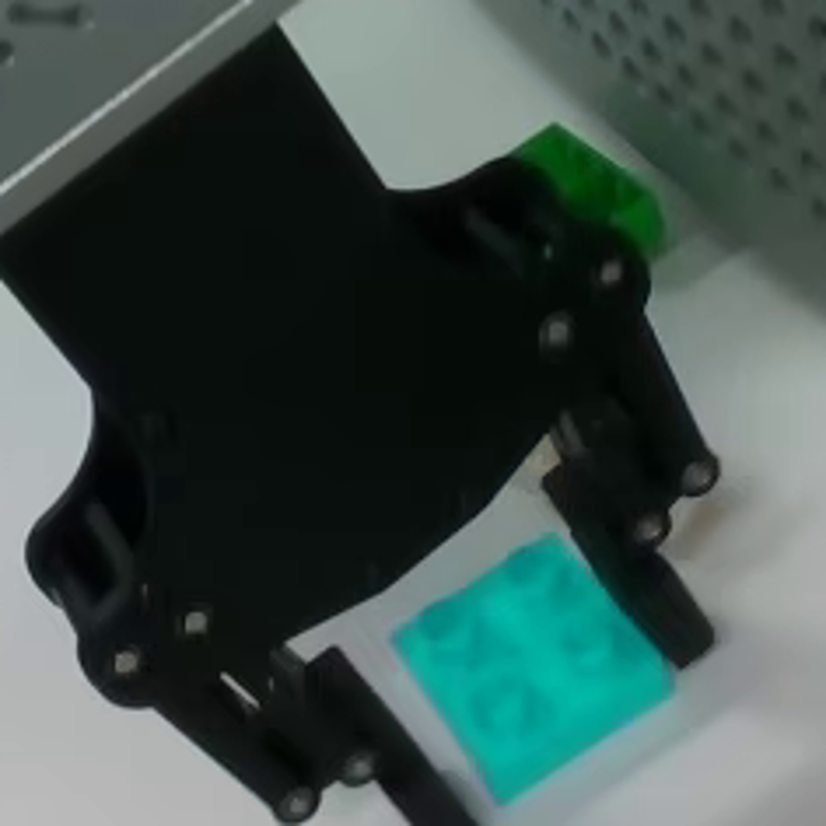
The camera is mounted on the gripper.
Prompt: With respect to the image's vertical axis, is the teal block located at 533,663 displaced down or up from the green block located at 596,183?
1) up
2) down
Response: 2)

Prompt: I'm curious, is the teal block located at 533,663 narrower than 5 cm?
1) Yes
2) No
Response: 1)

